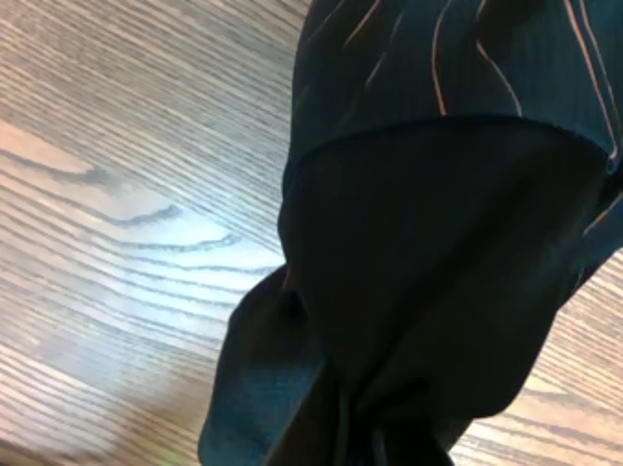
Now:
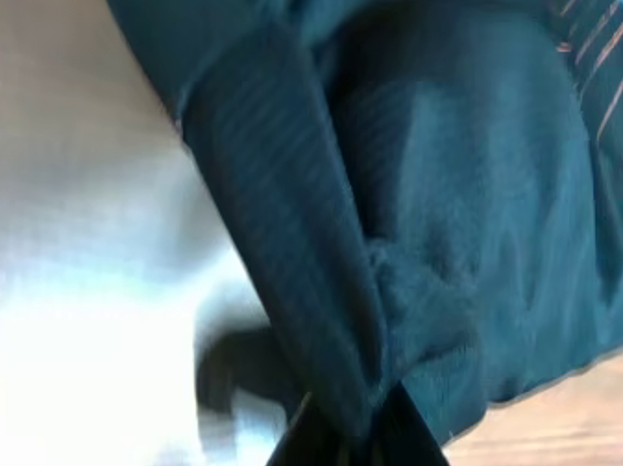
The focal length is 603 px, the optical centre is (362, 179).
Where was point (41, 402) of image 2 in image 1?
[25, 176]
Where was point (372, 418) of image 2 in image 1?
on the gripper
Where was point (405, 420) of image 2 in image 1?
on the gripper
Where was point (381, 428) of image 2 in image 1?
on the gripper
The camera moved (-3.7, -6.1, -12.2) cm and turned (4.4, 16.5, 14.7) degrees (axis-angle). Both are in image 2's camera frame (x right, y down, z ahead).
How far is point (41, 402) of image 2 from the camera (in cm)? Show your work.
Match in image 1: (25, 176)
Lens distortion: small
Corrected for the turn = (25, 176) rotated by (-4.4, -16.5, -14.7) degrees = (-238, 361)
Disparity in x = -238 - 41 = -279 px
Pixels from centre = -238 - 362 = -600 px
Depth = (focal length * move right - pixels from centre * move ahead) / disparity = (603 * (-3.7) - (-600) * (-12.2)) / (-279) = (-2231.1 - 7320) / (-279) = -9551.1 / (-279) = 34.2 cm
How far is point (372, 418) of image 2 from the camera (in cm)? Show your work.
Match in image 1: it moves with the camera, so can't triangulate
Depth by eye ~ 7.3 cm
